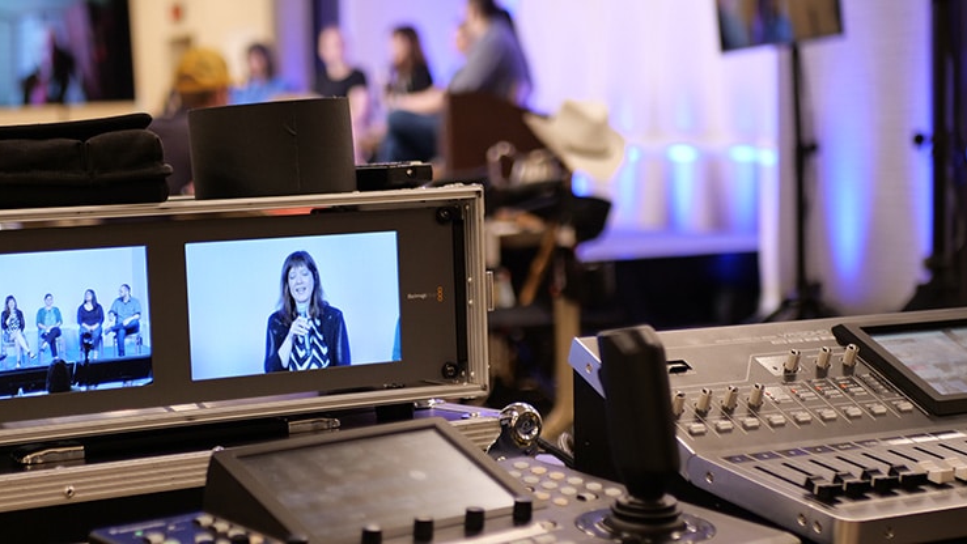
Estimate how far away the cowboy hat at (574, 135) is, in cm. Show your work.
Endpoints: (533, 114), (602, 182)
Actual span ≈ 33.9 cm
Apparent span = √((602 - 533)² + (182 - 114)²) = 97 px
Focal length ≈ 1380 px
Depth = focal length · actual span / apparent span = 1380 · 33.9 / 97 = 482.3 cm
